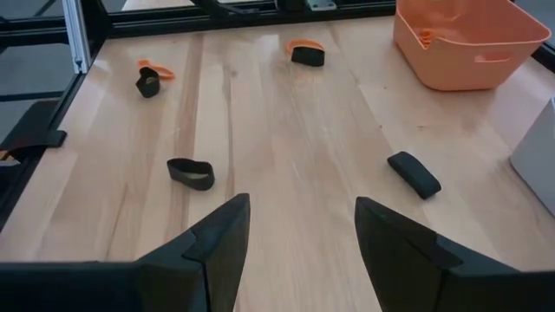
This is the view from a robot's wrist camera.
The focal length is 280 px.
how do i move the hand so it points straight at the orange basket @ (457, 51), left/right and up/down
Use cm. 20.7 to the right, then 5.7 up
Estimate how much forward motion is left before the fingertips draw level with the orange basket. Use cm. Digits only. 27.1
